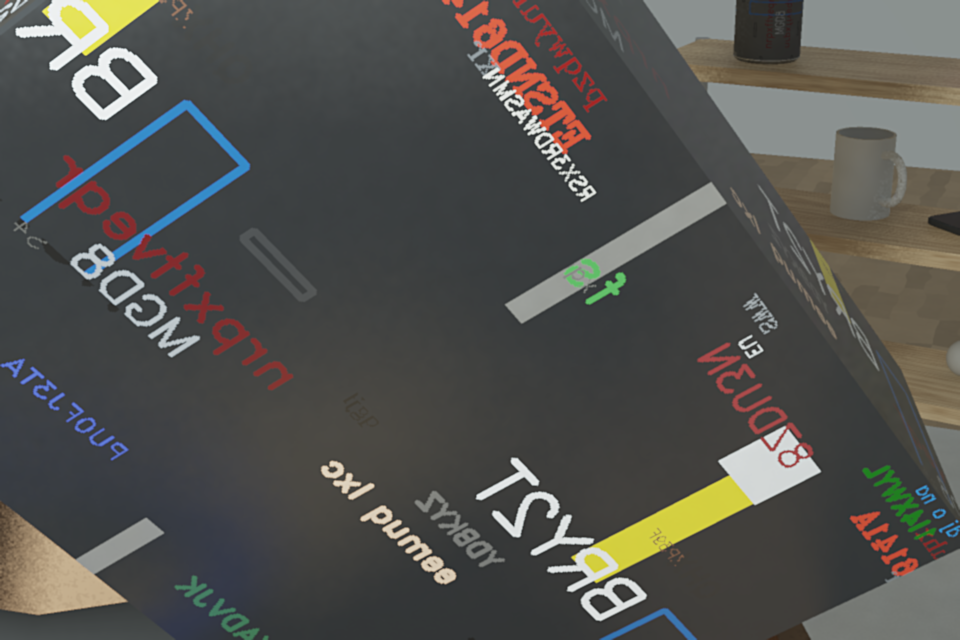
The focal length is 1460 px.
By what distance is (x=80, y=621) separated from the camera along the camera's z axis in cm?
37.4

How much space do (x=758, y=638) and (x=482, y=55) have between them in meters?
0.150

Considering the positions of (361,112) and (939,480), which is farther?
(939,480)

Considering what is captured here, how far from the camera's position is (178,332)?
0.264 metres

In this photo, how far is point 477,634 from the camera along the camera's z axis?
1.027 ft

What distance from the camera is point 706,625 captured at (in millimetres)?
313

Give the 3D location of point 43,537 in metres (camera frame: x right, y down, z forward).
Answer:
(-0.144, 0.072, 0.483)

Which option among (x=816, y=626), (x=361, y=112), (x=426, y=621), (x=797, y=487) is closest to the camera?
(x=361, y=112)

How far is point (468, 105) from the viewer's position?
9.39 inches

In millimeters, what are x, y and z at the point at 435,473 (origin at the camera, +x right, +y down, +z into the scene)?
(-9, 30, 286)

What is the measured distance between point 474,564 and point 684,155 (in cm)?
10.2

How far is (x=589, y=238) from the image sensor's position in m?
0.254

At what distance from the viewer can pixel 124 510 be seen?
289 mm

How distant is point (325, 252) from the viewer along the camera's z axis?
0.836 feet

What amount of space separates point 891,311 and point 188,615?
3.316 meters

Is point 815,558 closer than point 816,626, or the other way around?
point 815,558

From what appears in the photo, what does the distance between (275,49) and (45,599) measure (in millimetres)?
314

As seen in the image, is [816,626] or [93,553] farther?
[816,626]

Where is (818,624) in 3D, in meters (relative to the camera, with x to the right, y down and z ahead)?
(0.131, 0.118, 0.567)

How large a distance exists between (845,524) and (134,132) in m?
0.159

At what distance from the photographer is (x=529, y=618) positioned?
1.018 ft

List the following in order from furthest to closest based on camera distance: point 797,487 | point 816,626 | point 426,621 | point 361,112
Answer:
1. point 816,626
2. point 426,621
3. point 797,487
4. point 361,112

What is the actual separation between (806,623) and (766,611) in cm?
27.1
